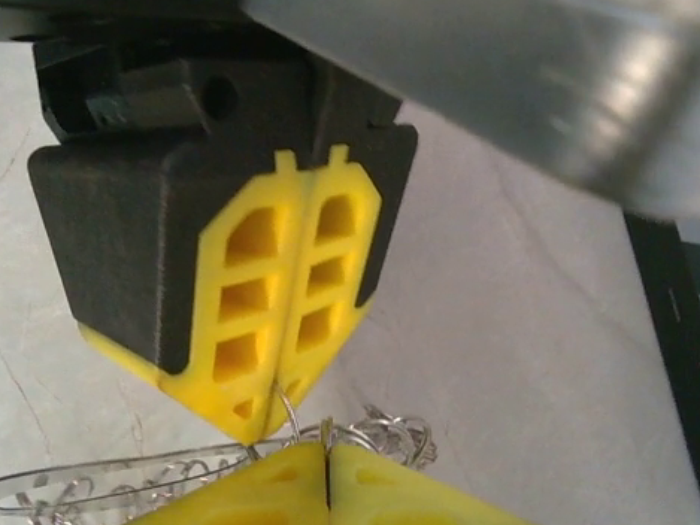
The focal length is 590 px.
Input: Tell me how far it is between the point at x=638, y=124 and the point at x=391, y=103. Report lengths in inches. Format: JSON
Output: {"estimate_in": 2.5}
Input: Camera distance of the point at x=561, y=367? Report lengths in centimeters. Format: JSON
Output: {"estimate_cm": 37.5}
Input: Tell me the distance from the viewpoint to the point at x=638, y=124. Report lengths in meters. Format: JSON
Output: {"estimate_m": 0.040}
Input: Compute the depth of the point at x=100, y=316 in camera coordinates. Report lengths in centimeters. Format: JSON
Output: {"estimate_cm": 10.3}
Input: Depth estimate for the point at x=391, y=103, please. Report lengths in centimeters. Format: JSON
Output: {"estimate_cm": 10.0}
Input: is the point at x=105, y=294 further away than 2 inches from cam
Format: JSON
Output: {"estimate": true}
